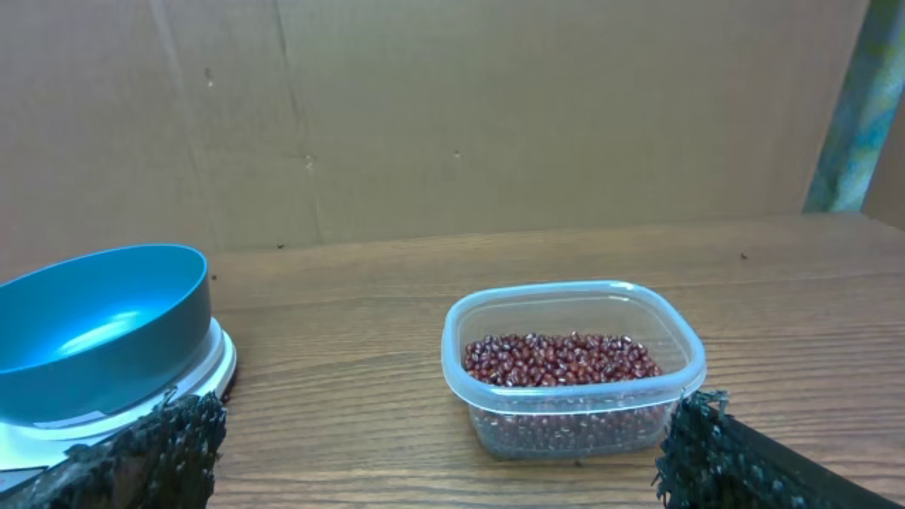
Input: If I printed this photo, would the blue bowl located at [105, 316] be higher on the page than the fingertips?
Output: yes
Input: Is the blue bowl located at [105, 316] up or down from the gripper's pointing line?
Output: down
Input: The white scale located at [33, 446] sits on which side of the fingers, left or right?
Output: left
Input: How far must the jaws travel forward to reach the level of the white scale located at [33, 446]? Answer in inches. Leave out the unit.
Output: 5.9
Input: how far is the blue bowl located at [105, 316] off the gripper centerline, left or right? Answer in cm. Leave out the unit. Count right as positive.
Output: -29.9
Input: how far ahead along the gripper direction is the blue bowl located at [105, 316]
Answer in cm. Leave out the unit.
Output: 26.1
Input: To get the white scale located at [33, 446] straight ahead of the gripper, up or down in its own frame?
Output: down
